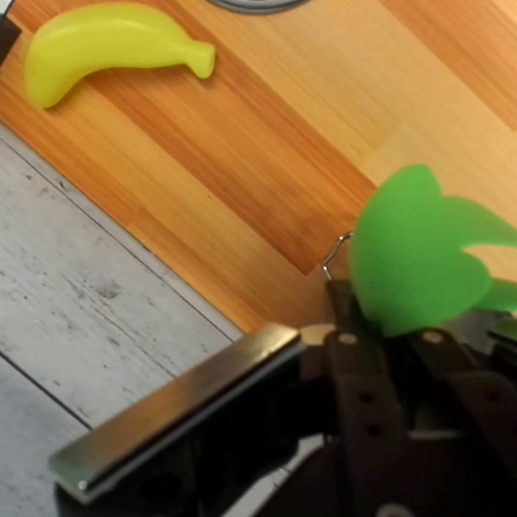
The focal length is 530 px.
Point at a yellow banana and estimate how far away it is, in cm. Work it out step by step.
Position in the image: (112, 34)
Edge pixels: (24, 64), (186, 34)
Apparent size = √((186 - 24)² + (64 - 34)²) = 165 px
Actual size ≈ 7.8 cm
Distance from the camera = focal length × actual size / apparent size = 530 × 7.8 / 165 = 25.1 cm
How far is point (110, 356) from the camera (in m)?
0.219
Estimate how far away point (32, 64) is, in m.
0.248
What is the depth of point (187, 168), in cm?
28.0
